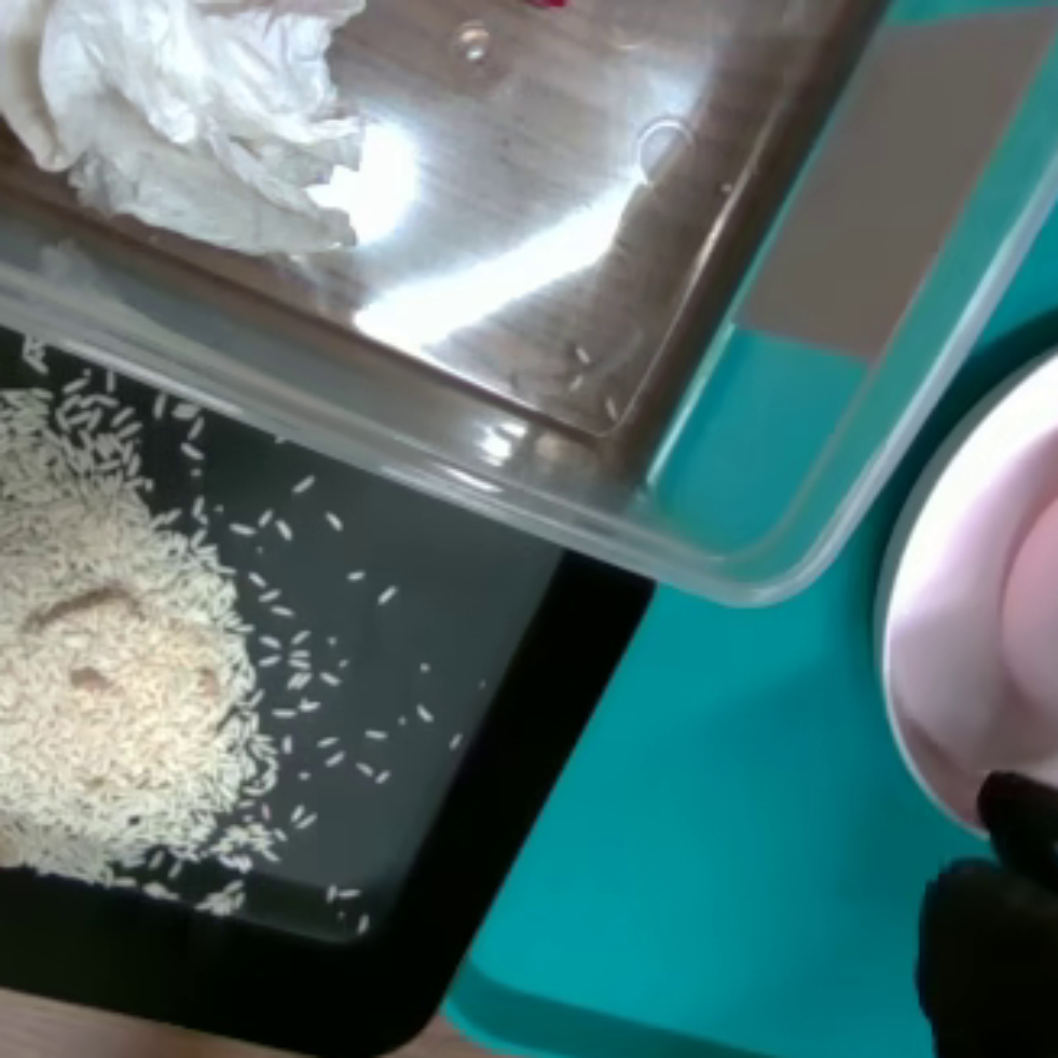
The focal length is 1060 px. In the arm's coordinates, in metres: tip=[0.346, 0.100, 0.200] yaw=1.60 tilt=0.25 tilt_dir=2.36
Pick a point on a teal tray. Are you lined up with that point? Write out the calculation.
Teal tray: pixel (690, 959)
Where the gripper would land: (287, 444)
Error right in the image: about 0.137 m
Error up in the image: about -0.190 m
Image right, in the arm's axes = (cos(yaw), sin(yaw)) = (cos(1.60), sin(1.60)) = (-0.029, 1.000)
Image up, in the arm's axes = (-sin(yaw), cos(yaw)) = (-1.000, -0.029)
Move = error right * image right + error up * image up = 0.137 * (-0.029, 1.000) + (-0.190) * (-1.000, -0.029) = (0.186, 0.143) m
Target = tip + move = (0.346, 0.100) + (0.186, 0.143) = (0.532, 0.243) m
Distance to move = sqrt(0.186^2 + 0.143^2) = 0.235 m
Lined up (within 0.02 m)? 0.235 >= 0.02, so no
